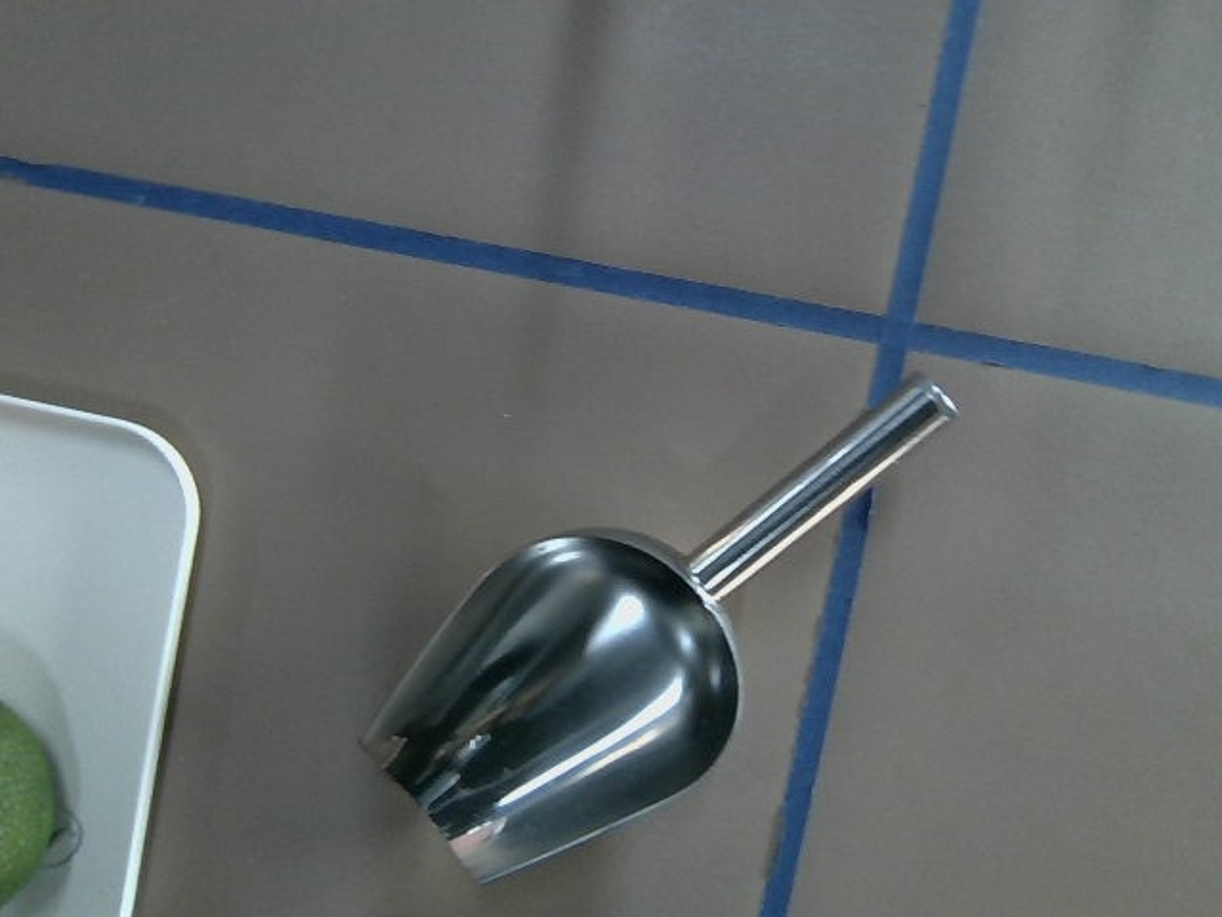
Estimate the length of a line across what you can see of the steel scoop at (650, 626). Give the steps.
True size: about 23.1 cm
Edges: (427, 815), (935, 386)
Apparent size = sqrt((935 - 427)^2 + (815 - 386)^2) = 665 px
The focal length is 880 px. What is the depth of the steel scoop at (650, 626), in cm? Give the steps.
Distance = focal length * true size / apparent size = 880 * 23.1 / 665 = 30.6 cm
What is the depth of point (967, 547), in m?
0.319
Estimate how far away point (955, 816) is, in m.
0.324
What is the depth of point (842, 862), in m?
0.328
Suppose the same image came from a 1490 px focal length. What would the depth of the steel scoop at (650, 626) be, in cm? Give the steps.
Distance = focal length * true size / apparent size = 1490 * 23.1 / 665 = 51.8 cm
